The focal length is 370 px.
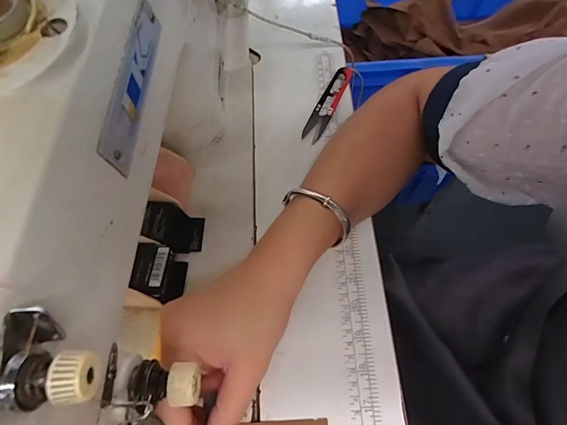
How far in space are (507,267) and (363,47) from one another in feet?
1.475

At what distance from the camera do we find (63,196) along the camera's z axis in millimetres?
143

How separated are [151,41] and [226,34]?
198mm

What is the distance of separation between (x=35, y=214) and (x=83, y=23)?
91 millimetres

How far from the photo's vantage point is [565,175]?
252mm

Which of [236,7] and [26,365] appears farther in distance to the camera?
[236,7]

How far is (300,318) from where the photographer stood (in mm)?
318

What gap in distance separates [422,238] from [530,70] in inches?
34.50

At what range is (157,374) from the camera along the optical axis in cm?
18.9

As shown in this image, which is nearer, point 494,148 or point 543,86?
point 543,86

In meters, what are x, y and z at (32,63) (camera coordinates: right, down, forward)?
(-0.101, -0.060, 0.149)

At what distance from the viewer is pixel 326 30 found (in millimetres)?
487

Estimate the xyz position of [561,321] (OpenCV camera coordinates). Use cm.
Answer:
(27.0, 10.6, 36.1)

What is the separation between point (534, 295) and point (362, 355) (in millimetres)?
270

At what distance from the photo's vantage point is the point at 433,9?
53.8 cm

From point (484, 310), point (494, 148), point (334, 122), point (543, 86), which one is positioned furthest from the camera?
point (484, 310)

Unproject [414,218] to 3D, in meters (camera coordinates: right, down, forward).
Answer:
(0.378, 0.016, 1.072)

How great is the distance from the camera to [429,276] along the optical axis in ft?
1.679

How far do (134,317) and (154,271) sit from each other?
0.056 meters

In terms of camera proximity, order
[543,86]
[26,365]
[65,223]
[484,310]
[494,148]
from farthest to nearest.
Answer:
[484,310] > [494,148] > [543,86] > [65,223] > [26,365]

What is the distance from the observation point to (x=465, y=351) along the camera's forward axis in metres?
0.428

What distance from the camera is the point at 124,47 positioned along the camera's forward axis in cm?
18.7
